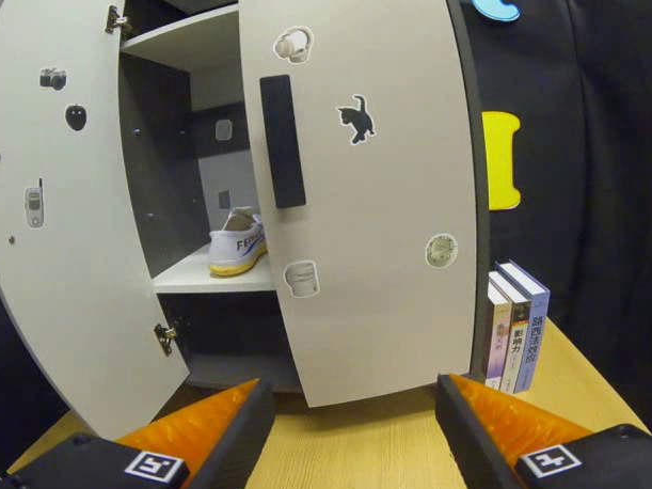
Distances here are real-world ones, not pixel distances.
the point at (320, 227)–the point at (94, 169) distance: 32.4 cm.
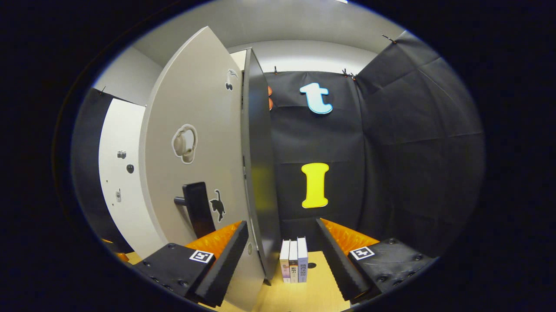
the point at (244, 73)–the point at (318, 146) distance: 60.2 cm.
